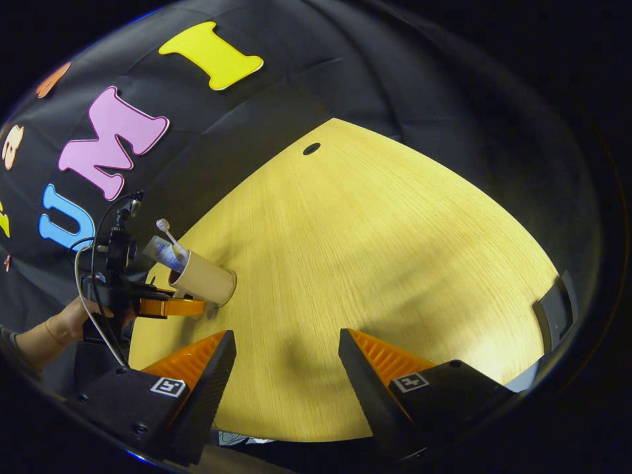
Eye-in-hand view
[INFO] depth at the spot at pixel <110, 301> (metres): 0.172
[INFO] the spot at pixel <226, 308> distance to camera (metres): 0.325
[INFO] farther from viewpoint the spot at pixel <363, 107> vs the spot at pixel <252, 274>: spot at pixel <363, 107>
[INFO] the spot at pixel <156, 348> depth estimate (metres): 0.394
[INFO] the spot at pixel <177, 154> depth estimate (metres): 0.487
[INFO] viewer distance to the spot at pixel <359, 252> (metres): 0.251
